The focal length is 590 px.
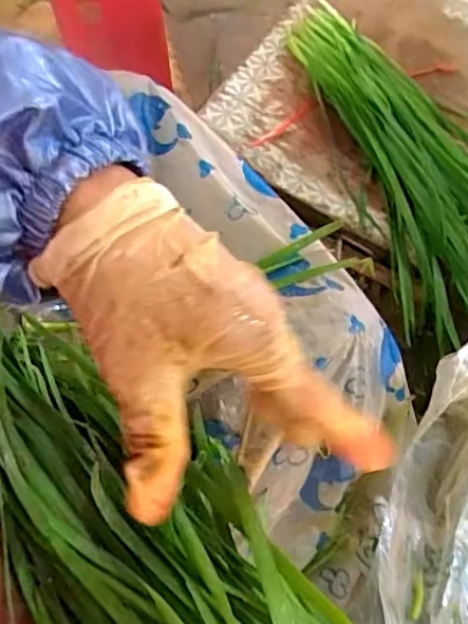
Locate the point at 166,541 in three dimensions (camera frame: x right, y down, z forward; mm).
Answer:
(-30, 102, 267)

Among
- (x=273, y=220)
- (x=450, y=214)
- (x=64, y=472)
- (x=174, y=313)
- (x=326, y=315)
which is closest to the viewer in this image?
(x=174, y=313)

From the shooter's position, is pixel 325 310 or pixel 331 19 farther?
pixel 331 19

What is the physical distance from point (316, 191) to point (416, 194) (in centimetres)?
10.8

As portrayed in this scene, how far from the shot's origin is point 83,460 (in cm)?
31.5

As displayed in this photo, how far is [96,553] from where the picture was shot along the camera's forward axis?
0.274 m

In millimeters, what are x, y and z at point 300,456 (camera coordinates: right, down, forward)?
(42, 91, 371)

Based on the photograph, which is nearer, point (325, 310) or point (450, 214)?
point (325, 310)

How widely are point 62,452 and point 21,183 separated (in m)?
0.165

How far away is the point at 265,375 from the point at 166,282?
5.0 cm

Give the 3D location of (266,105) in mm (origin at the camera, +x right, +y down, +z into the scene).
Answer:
(38, -235, 677)

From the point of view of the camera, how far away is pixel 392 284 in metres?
0.639

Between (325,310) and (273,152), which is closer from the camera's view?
(325,310)

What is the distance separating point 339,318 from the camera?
1.283ft

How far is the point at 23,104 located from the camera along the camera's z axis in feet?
0.626

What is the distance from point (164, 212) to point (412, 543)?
32.4cm

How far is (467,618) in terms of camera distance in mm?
407

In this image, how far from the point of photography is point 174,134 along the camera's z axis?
0.464 meters

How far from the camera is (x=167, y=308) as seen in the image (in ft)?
0.687

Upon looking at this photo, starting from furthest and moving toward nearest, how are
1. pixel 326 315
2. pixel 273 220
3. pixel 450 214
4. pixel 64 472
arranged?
1. pixel 450 214
2. pixel 273 220
3. pixel 326 315
4. pixel 64 472

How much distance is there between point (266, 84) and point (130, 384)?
55.6 centimetres

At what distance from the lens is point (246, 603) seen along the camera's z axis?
246 millimetres

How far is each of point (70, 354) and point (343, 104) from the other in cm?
43.4
